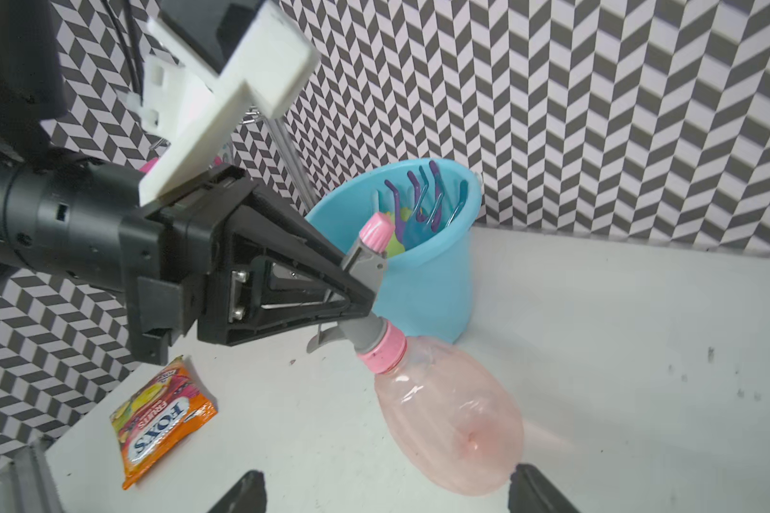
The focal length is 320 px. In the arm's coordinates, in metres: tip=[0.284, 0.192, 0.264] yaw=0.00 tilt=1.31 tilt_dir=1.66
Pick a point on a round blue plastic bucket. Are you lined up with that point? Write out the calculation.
Round blue plastic bucket: at (427, 289)
Where the gripper would land if lowered straight down: below the image
Error right in the image ≈ 0.018 m
Error up in the image ≈ 0.224 m
Image right, in the arm's axes = (cos(yaw), sin(yaw)) = (cos(0.00), sin(0.00)) = (1.000, 0.000)
Image up, in the arm's axes = (-sin(yaw), cos(yaw)) = (0.000, 1.000)
Move = error right * image right + error up * image up = 0.018 * (1.000, 0.000) + 0.224 * (0.000, 1.000) = (0.018, 0.224) m
Target = tip + move = (0.284, 0.192) + (0.018, 0.224) = (0.302, 0.416) m
Length of the move = sqrt(0.018^2 + 0.224^2) = 0.225 m
Lined up (within 0.02 m)? 0.225 >= 0.02, so no
